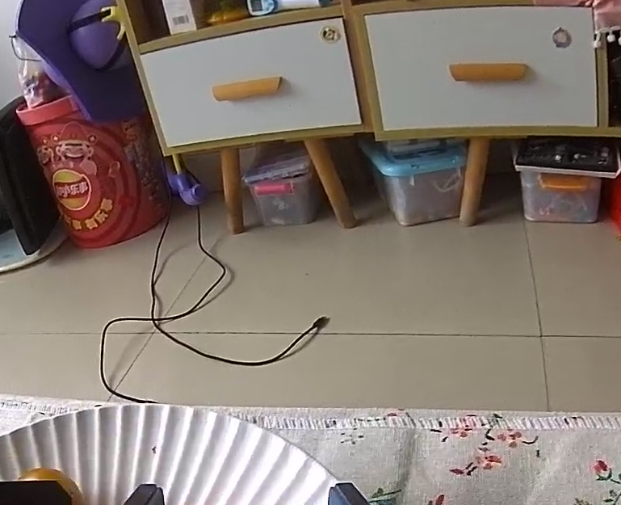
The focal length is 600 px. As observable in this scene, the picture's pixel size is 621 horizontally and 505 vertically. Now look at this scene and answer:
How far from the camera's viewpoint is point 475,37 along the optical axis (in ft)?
2.750

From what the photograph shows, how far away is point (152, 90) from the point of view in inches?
39.01

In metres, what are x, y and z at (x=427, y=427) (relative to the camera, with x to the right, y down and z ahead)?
(0.047, 0.067, 0.226)

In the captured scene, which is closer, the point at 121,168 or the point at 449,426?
the point at 449,426

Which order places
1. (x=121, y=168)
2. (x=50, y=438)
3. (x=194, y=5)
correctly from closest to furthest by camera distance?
(x=50, y=438)
(x=194, y=5)
(x=121, y=168)

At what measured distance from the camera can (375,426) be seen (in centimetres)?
23.0

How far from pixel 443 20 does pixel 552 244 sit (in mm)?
394

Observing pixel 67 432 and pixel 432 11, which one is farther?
pixel 432 11

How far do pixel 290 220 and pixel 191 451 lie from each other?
0.938 metres

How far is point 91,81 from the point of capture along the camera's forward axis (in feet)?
3.433

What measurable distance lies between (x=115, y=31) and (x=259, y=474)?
1.012 metres

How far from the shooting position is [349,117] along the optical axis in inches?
37.49

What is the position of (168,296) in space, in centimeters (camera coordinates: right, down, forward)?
(-24.0, 7.1, 99.9)

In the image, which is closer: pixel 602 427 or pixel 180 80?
pixel 602 427

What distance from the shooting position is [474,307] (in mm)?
835

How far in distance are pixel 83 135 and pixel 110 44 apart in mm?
195

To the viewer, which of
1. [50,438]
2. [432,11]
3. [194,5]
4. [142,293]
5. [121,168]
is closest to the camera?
[50,438]

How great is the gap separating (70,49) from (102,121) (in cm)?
15.6

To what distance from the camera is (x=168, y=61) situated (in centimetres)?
95.4

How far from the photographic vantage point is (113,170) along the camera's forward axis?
1161mm

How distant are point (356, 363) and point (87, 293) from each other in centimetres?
56.0

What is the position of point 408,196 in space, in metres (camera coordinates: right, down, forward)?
(0.170, -0.099, 1.038)

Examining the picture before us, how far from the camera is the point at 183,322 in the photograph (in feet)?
3.021
